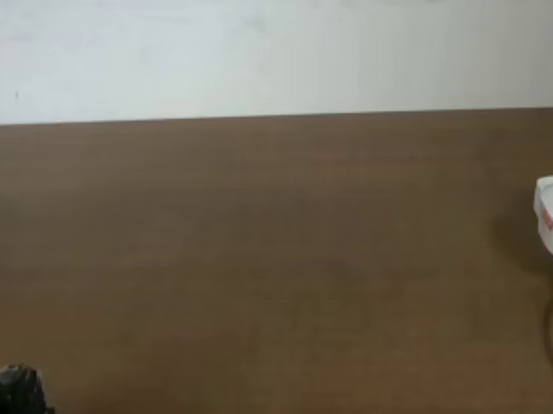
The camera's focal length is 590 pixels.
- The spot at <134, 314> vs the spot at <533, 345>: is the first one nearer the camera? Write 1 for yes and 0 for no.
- 0
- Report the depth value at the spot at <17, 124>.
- 0.666 m
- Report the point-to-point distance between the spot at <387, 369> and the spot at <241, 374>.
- 0.079 m
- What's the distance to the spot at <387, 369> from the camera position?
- 0.317 m
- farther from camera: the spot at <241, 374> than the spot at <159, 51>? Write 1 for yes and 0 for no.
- 0
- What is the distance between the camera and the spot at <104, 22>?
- 0.595 m
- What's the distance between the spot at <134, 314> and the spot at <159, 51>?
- 0.318 m
